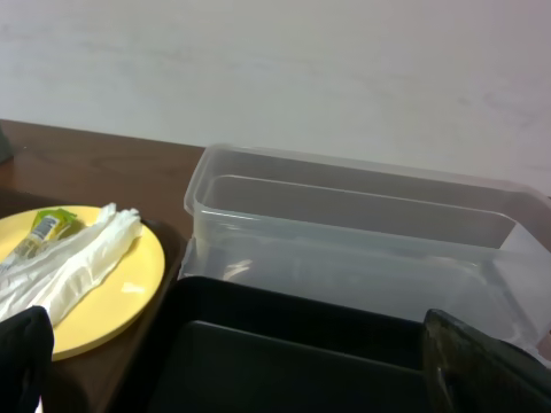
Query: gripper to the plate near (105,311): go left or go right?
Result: left
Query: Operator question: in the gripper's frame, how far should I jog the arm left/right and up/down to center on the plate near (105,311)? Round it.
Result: left 0.10 meters, then down 0.13 meters
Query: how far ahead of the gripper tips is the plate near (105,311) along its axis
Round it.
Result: about 0.17 meters
